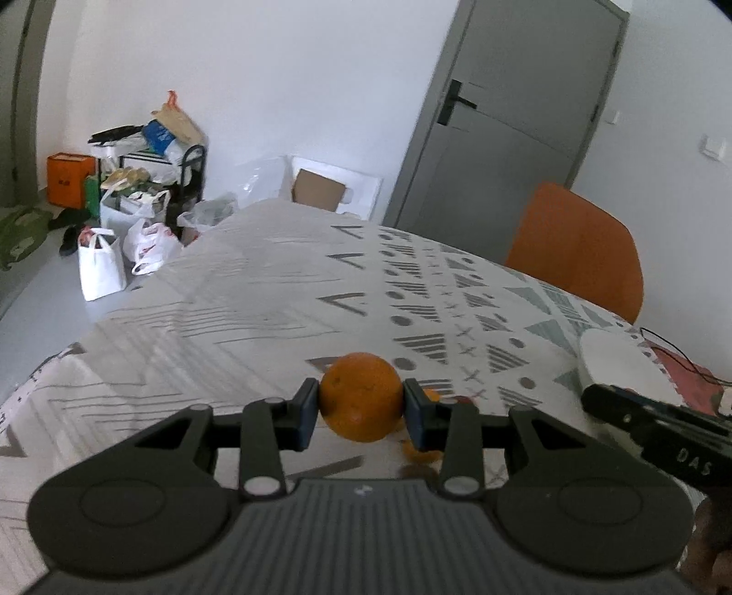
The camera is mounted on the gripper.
Which one's further back, the table at [256, 293] or the point at [320, 451]? My answer is the table at [256, 293].
Looking at this photo, what's the depth of the point at [439, 74]? The depth is 1.273 m.
The point at [424, 293] vs the point at [88, 411]: is the first one nearer the camera? Yes or no? No.
Looking at this photo, what's the depth of the point at [565, 109]? Estimated at 1.278 m.
Estimate how far from the lens the point at [571, 88] is. Around 1.210 m.
how far is the table at [256, 293] from the point at [439, 74] in real life Roughly 1.512 m in a straight line.
What's the distance from my viewpoint to the point at [436, 68]? Approximately 1.258 m.
